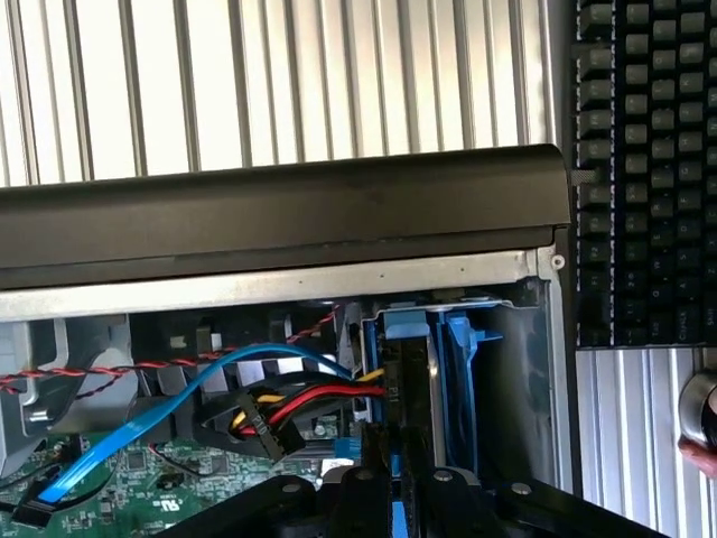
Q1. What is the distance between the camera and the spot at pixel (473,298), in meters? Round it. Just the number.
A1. 0.17

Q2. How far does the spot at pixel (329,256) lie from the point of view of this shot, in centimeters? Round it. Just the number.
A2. 15

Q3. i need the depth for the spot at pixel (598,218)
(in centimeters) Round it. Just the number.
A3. 29

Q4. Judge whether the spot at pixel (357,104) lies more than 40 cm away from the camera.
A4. No

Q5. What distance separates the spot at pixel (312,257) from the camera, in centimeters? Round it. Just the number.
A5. 15

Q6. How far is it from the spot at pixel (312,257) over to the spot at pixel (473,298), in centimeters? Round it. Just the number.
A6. 7

